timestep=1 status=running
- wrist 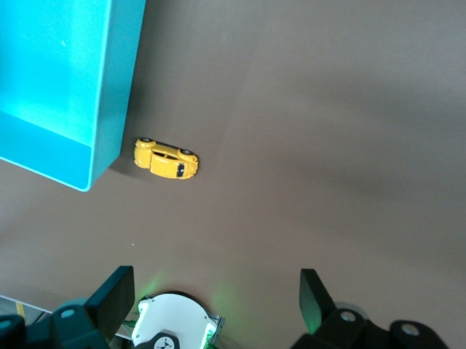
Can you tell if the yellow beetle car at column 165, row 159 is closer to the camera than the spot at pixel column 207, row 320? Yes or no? yes
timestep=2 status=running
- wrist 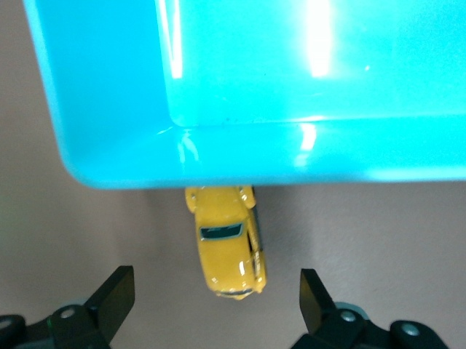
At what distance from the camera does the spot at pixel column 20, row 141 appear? Maybe 21.2 centimeters.
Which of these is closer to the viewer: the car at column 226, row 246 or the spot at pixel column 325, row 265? The car at column 226, row 246, by the look of it.
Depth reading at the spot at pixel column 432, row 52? Close to 16.9 centimeters.
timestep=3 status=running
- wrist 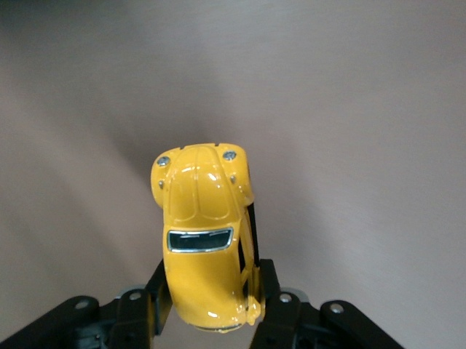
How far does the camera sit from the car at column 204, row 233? Roughly 12.3 centimeters.
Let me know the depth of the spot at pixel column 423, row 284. Estimated at 23.2 centimeters.
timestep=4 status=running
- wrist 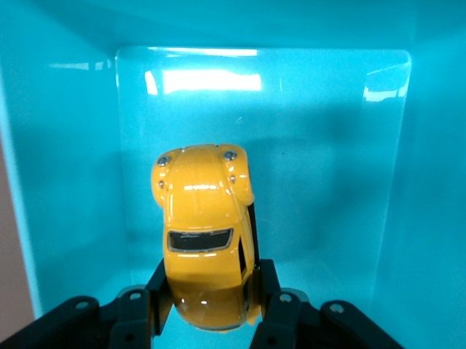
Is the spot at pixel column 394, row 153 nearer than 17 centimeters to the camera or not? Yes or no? no
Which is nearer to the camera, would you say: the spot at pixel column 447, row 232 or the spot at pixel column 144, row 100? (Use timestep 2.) Looks like the spot at pixel column 144, row 100.
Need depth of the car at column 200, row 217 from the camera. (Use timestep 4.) I'd estimate 12.0 centimeters.
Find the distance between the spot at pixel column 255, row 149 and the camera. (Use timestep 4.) It's about 22.4 centimeters away.
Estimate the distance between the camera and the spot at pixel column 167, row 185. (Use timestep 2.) 12.0 centimeters.
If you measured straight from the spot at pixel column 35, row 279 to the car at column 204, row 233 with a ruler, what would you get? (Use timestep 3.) Around 20.8 centimeters, point to point.
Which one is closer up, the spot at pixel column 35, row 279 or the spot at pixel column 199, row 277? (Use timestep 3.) That's the spot at pixel column 199, row 277.
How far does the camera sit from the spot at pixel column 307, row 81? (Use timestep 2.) The spot at pixel column 307, row 81 sits about 18.1 centimeters away.
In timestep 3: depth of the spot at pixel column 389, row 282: It's about 23.2 centimeters away.
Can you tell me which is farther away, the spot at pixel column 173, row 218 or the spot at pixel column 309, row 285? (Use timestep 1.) The spot at pixel column 173, row 218, it's more distant.
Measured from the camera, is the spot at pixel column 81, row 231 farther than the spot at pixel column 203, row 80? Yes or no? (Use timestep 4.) no
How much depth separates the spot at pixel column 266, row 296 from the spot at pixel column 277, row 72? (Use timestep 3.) That's about 6.2 centimeters.
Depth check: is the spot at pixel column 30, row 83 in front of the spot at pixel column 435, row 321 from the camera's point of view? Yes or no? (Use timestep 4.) yes
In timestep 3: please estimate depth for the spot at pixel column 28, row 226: Estimated at 22.4 centimeters.
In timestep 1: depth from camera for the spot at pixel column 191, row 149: Approximately 45.5 centimeters.
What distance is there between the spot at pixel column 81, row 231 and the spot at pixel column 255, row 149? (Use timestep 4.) Roughly 13.6 centimeters.
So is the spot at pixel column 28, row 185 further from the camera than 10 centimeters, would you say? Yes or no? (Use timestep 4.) yes
